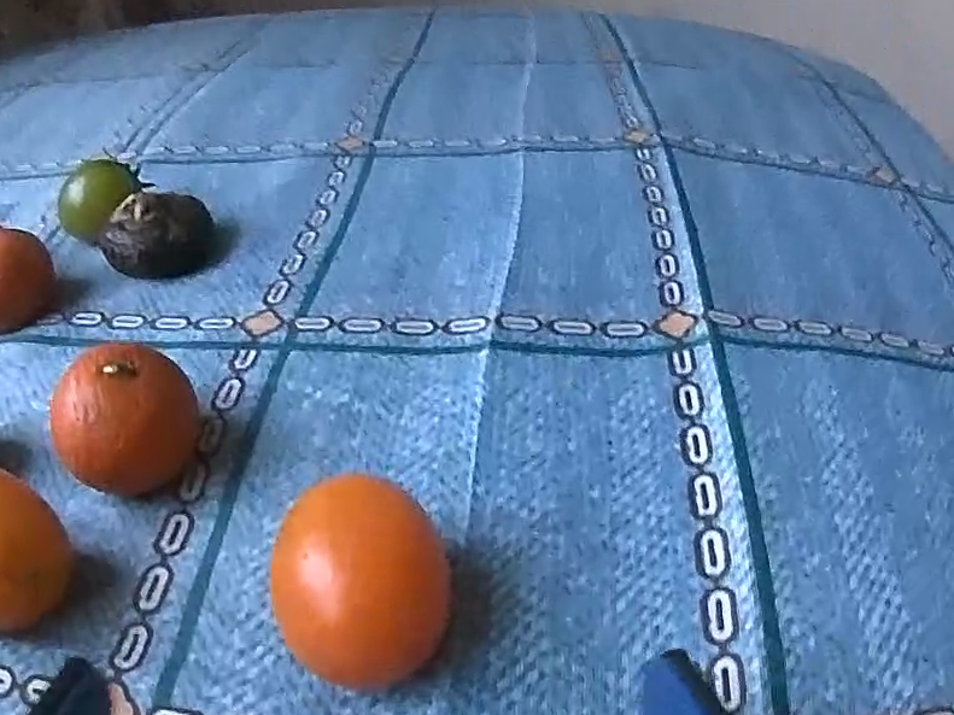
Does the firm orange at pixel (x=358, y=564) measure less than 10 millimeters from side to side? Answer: No.
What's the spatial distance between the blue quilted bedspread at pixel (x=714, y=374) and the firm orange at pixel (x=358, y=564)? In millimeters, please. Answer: 120 millimeters.
